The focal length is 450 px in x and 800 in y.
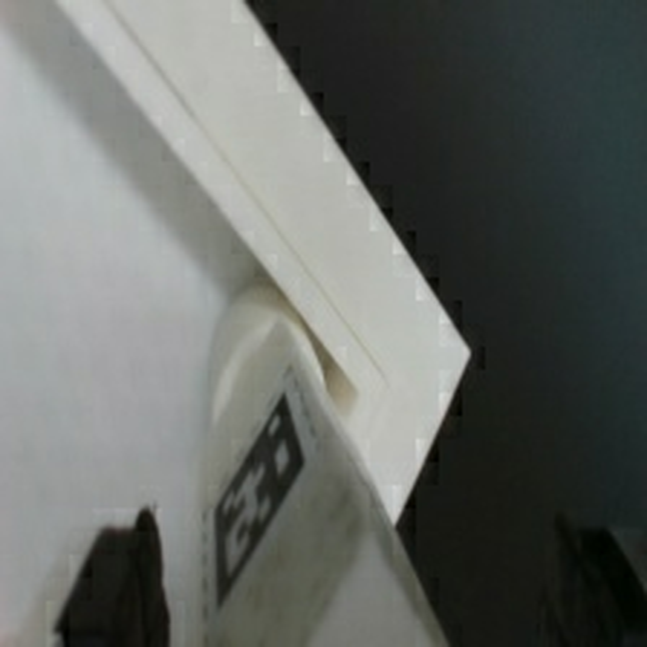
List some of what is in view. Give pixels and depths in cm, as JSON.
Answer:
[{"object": "square slab", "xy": [116, 261], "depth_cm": 14.1}]

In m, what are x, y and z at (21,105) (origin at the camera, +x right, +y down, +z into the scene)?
(-0.086, -0.034, 0.129)

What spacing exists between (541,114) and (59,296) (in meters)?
0.169

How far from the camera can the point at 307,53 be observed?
0.481 feet

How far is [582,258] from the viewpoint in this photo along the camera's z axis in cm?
18.5

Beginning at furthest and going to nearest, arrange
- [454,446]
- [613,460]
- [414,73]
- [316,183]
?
1. [613,460]
2. [454,446]
3. [414,73]
4. [316,183]

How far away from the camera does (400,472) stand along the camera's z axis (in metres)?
0.146

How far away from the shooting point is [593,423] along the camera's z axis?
201mm

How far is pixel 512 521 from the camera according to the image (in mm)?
198

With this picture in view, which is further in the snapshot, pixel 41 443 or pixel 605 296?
pixel 605 296

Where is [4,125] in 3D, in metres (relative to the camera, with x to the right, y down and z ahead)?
(-0.091, -0.031, 0.128)

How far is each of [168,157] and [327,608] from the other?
106 millimetres

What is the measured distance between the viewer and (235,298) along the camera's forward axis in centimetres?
15.1

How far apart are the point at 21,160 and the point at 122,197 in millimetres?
27

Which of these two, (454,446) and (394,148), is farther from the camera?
(454,446)

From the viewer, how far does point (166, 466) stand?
0.155 m

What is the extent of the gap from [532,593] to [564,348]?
66 mm

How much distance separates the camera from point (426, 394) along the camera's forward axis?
14.4 centimetres
